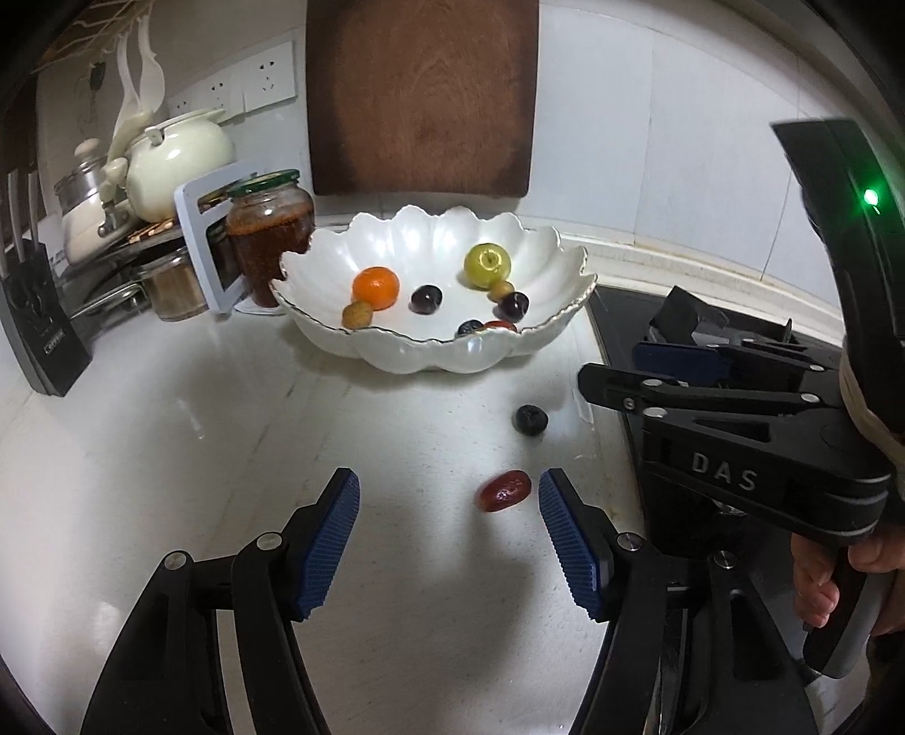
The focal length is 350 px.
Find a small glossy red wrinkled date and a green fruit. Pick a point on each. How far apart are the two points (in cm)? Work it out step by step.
Small glossy red wrinkled date: at (510, 488), depth ≈ 18.3 cm
Green fruit: at (488, 264), depth ≈ 32.6 cm
Gap across the image ≈ 17.5 cm
Depth gap = 32.6 - 18.3 = 14.3 cm
Straight-line distance = √(gap across the image² + depth gap²) = √(17.5² + 14.3²) = 22.6 cm
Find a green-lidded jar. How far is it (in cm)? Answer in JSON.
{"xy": [271, 215], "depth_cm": 28.4}
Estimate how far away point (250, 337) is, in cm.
31.4
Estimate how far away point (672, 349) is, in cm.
14.8
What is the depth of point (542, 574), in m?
0.158
